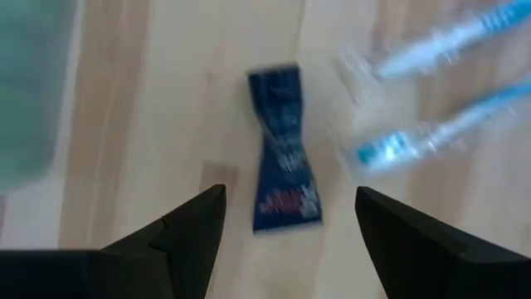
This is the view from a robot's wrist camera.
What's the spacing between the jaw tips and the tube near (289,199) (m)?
0.055

